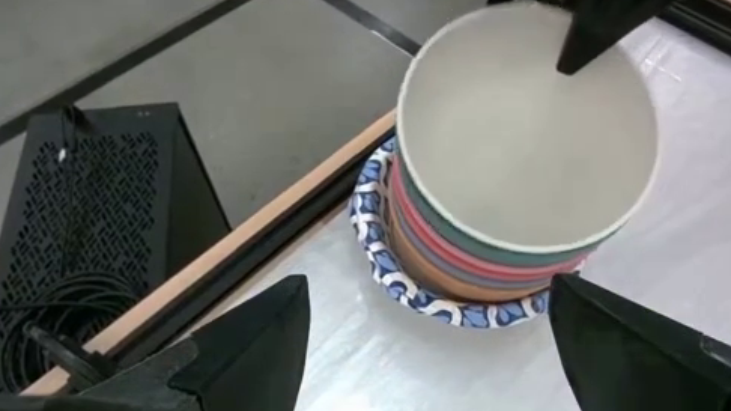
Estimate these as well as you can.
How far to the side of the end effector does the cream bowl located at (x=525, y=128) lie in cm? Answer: Roughly 8.6 centimeters to the right.
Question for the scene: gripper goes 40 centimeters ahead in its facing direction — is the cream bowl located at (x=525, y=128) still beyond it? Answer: Nope
